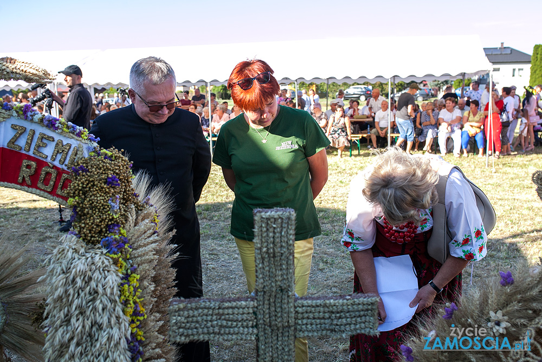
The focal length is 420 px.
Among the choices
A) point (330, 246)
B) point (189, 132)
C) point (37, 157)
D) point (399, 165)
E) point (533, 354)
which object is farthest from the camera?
point (330, 246)

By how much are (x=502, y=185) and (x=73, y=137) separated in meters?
8.13

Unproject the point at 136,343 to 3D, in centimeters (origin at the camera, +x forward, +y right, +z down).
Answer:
(126, -40, 49)

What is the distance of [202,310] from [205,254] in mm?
3820

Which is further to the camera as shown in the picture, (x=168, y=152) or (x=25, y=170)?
(x=168, y=152)

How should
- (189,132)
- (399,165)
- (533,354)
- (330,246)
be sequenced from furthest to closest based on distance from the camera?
(330,246) > (189,132) > (399,165) > (533,354)

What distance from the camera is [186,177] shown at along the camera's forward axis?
7.31 ft

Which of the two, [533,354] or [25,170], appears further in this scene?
[25,170]

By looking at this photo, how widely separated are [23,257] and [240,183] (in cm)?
116

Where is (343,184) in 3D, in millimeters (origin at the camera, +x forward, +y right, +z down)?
(8359, 1443, 65)

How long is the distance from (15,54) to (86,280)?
57.8 feet

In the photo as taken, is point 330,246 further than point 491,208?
Yes

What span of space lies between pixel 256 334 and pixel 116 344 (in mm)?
415

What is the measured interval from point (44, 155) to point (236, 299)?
31.3 inches

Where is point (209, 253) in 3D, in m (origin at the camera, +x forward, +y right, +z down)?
(5.03, -0.74, 0.87)

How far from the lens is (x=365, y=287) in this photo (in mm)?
2215

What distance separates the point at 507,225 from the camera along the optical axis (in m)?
5.57

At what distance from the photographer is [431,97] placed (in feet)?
109

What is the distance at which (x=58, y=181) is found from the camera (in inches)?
54.7

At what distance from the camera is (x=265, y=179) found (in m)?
2.37

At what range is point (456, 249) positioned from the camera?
6.79ft

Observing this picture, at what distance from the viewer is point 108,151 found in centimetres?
143

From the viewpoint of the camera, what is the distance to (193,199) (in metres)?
2.35
